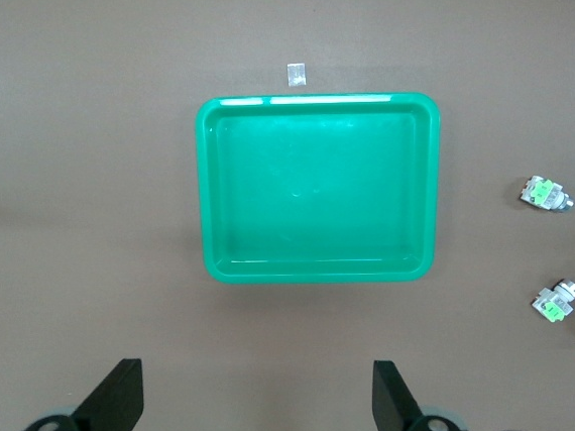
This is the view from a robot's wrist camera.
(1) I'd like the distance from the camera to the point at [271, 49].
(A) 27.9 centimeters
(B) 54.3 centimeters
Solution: B
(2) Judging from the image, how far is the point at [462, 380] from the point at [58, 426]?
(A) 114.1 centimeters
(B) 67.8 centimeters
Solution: B
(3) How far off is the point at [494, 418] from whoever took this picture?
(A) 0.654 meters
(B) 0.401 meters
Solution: A
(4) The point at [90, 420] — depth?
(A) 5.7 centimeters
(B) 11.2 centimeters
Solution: B
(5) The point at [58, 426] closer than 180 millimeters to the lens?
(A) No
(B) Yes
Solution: B
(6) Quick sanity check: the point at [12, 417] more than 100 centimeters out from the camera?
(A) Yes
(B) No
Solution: B
